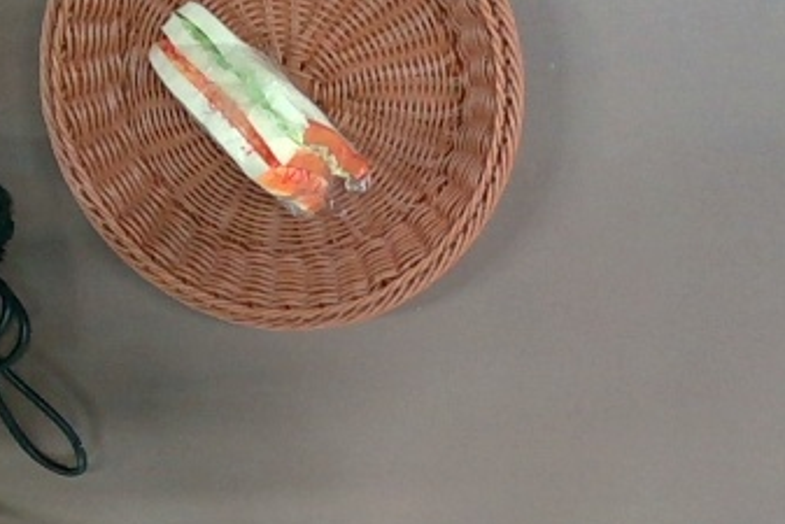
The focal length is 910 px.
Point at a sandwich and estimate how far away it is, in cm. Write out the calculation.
Position in the image: (259, 112)
Edge pixels: (221, 148), (287, 82)
Apparent size = sqrt((287 - 221)**2 + (148 - 82)**2) = 93 px
Actual size ~ 5.2 cm
Depth = focal length * actual size / apparent size = 910 * 5.2 / 93 = 50.9 cm
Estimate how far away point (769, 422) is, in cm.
65.5
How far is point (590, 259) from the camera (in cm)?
62.1
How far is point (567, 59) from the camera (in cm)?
57.5
